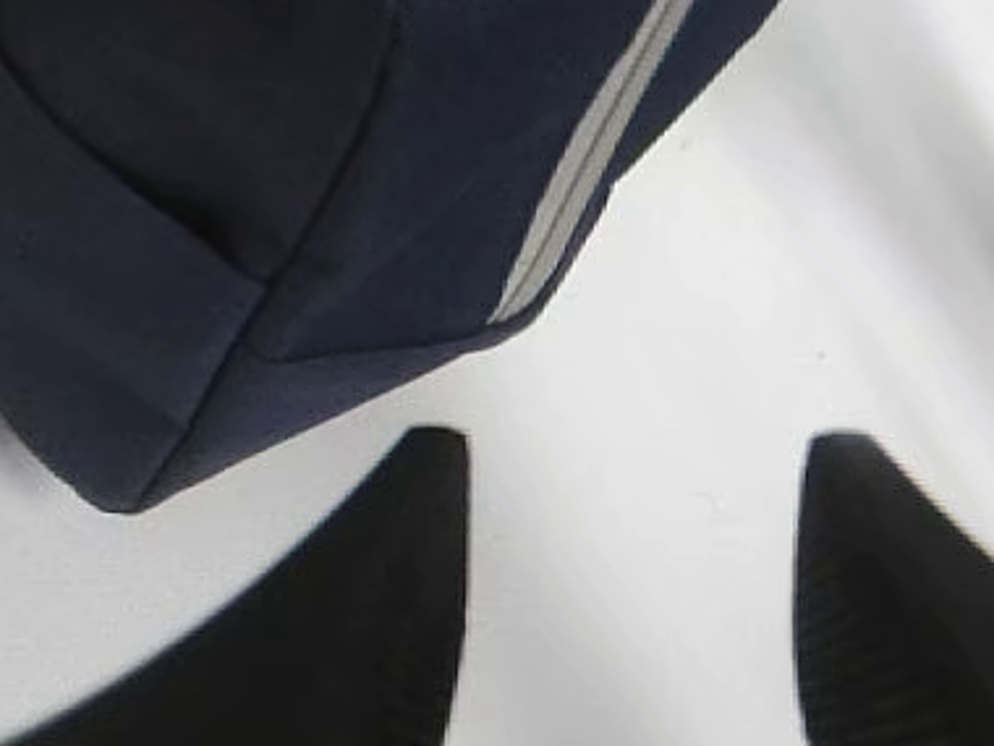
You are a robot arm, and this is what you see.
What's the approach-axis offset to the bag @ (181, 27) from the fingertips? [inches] 3.8 in forward.
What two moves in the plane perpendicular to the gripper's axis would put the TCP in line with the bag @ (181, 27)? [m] The gripper should go 0.072 m to the left and 0.028 m up.
